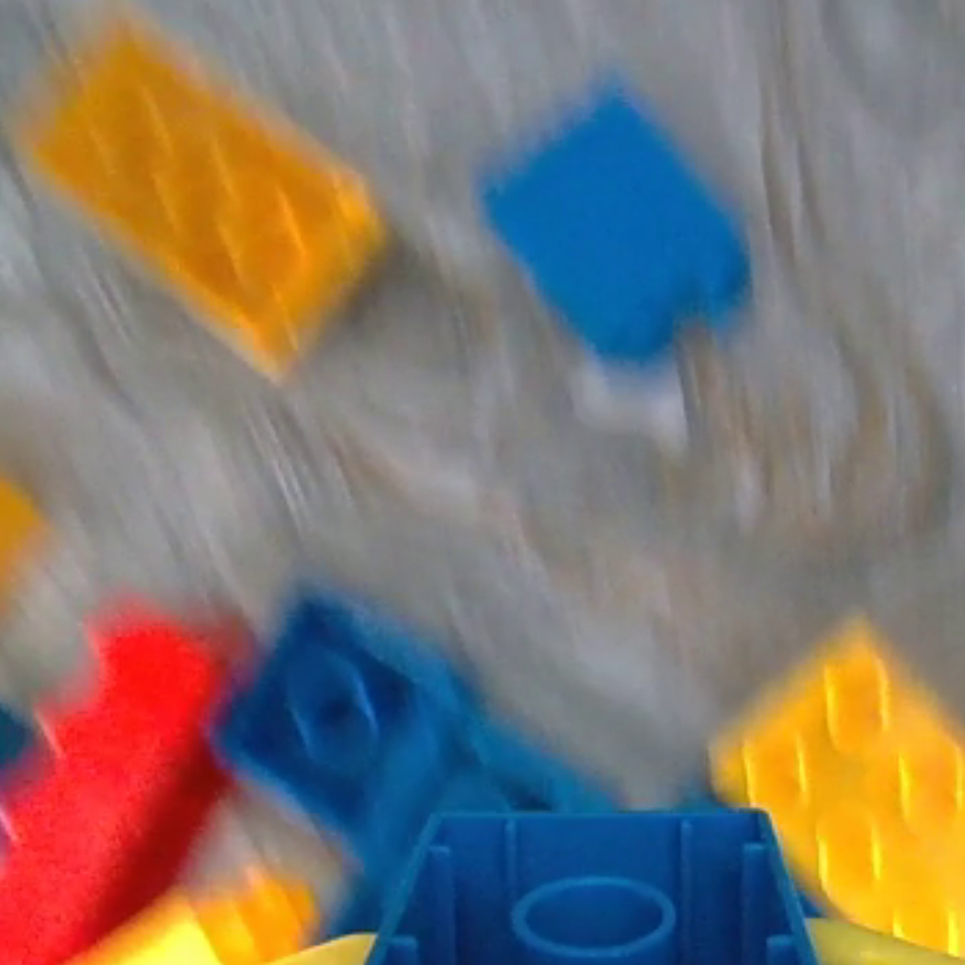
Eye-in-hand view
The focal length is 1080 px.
- Interpolating halfway from the red lego at (108, 803) toward the blue brick at (343, 720), is the new point to the left or right of where you started?
- right
- If I want to set a napkin beside the red lego at (108, 803) on the side away from the blue brick at (343, 720), which side of the red lego at (108, 803) is that in the image, left or right?
- left
